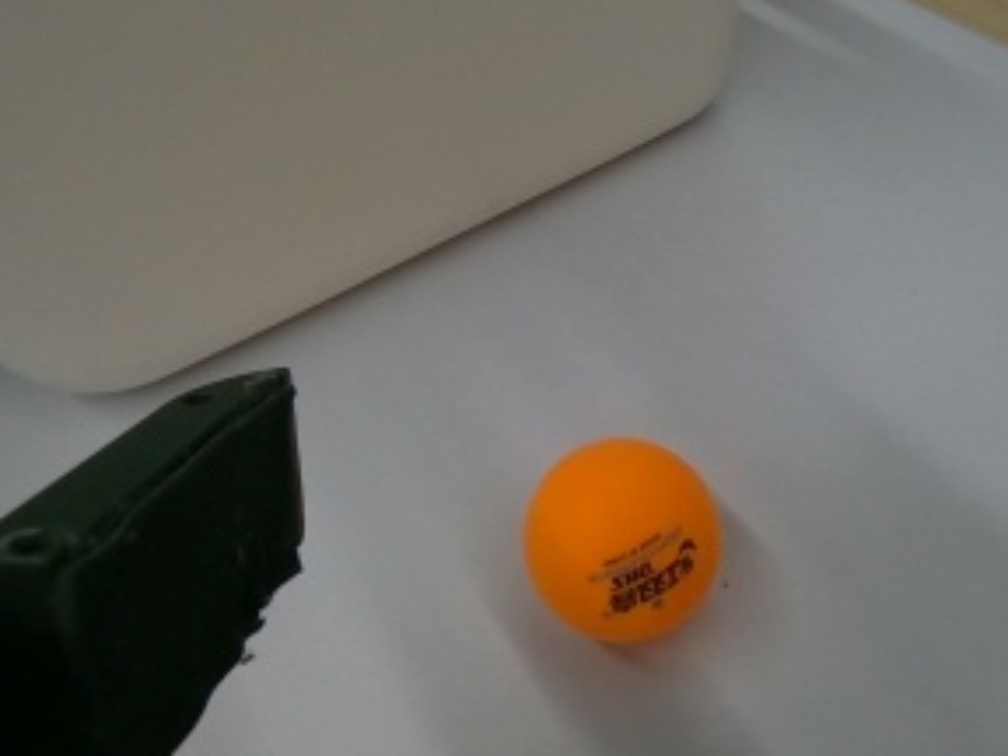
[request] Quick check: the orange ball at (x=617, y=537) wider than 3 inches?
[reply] no
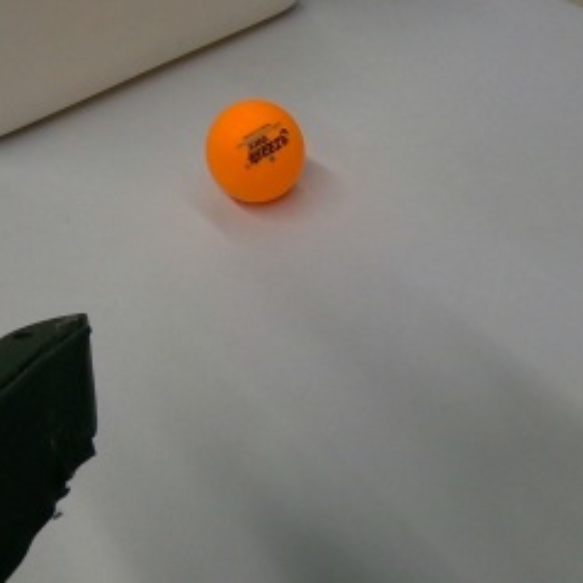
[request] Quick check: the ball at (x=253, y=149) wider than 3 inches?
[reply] no
